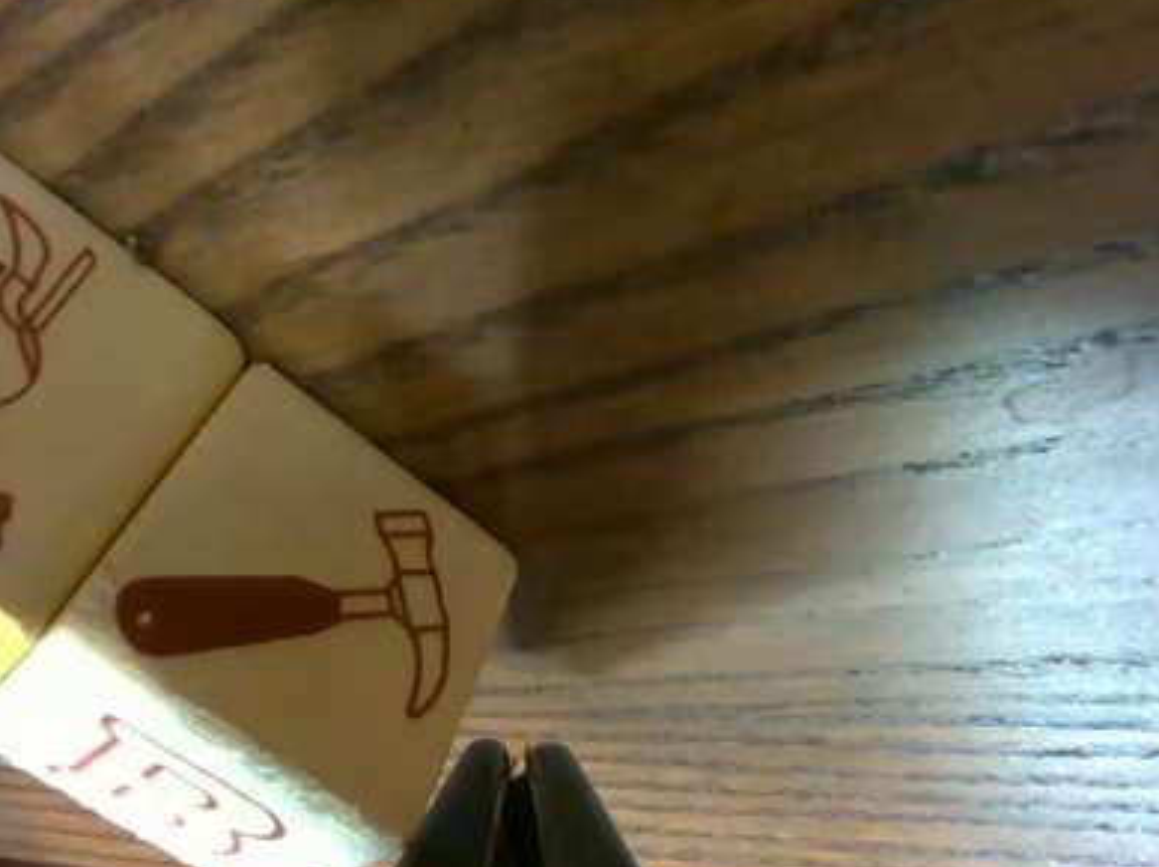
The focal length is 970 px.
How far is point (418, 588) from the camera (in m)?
0.083
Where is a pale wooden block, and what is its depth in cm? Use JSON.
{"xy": [233, 701], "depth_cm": 7.2}
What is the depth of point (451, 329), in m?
0.075
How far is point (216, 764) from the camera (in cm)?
7.4
